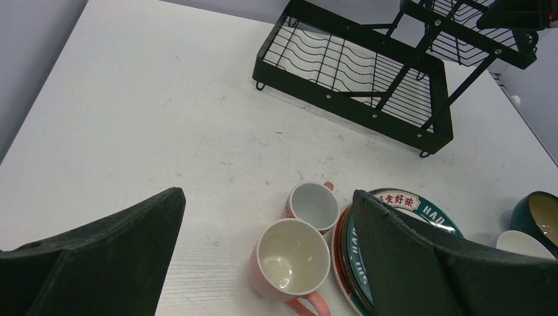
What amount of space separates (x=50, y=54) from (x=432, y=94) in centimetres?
77.1

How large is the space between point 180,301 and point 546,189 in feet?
2.59

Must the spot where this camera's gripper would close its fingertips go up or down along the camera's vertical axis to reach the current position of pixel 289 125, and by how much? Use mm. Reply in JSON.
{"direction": "up", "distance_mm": 86}

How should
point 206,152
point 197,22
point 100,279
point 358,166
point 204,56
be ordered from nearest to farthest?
point 100,279 → point 206,152 → point 358,166 → point 204,56 → point 197,22

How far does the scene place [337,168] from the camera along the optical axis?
516 millimetres

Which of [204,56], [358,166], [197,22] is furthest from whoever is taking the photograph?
[197,22]

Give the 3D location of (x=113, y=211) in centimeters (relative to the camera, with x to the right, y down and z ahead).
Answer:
(-22.0, 6.7, 37.9)

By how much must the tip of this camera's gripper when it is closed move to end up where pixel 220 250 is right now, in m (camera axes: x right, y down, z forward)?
(-0.073, 0.104, 0.237)

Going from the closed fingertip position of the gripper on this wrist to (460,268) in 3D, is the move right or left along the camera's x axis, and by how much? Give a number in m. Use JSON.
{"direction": "right", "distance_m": 0.044}

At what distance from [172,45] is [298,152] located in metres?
0.34

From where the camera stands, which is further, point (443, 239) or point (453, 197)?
point (453, 197)

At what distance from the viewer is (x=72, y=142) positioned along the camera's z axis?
1.364 feet

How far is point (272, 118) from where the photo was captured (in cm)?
54.2

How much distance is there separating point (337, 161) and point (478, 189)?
0.31 meters

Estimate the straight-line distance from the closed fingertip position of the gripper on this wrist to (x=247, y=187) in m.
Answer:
0.30

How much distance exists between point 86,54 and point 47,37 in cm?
6.2

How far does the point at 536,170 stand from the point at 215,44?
31.50 inches

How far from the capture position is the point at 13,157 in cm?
38.3

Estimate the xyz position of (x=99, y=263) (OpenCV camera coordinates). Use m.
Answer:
(-0.050, 0.029, 0.079)

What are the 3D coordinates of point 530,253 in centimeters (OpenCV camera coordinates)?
(40.9, 14.9, 45.5)

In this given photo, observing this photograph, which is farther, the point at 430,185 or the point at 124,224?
the point at 430,185

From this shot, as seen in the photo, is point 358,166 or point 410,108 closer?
point 358,166

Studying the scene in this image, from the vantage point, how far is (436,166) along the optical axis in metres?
0.58

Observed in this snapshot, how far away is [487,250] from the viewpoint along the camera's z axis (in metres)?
0.07

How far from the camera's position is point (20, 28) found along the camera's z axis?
1.399ft

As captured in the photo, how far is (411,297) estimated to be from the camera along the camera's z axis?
0.08 metres

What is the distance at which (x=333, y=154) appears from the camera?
1.747ft
